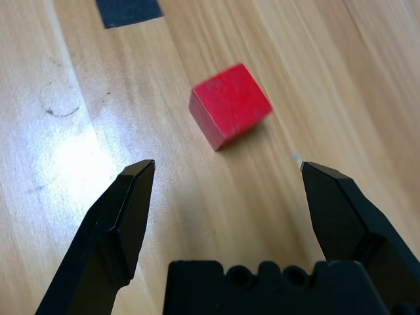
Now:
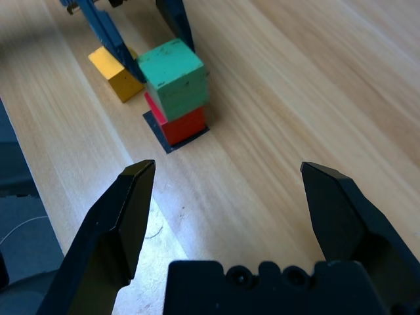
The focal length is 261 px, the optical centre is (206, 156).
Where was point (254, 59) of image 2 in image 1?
out of view
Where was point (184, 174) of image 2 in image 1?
[118, 57]
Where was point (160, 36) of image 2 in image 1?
out of view
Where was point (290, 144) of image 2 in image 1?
[248, 56]
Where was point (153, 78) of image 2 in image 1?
out of view
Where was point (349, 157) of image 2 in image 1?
[305, 86]
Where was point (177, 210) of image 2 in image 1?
[100, 94]
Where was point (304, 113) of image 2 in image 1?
[274, 27]
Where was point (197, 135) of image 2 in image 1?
[145, 18]
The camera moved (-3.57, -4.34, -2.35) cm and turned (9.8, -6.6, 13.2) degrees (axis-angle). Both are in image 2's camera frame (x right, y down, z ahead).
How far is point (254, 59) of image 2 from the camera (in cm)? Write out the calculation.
Same point in image 1: out of view, so can't triangulate
Estimated depth ≈ 28.8 cm
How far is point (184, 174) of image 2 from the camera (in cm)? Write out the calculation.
Same point in image 1: (118, 57)
Lens distortion: small
Without the rotation = (118, 57) rotated by (-9.8, 6.6, -13.2) degrees = (139, 125)
Shift in y = 125 − 174 = -49 px
Pixels from centre = 125 − 156 = -31 px
Depth = (focal length × move down − pixels from centre × move ahead) / shift = (261 × (-4.34) − (-31) × (-2.35)) / (-49) = (-1132.74 − 72.85) / (-49) = -1205.59 / (-49) = 24.6 cm
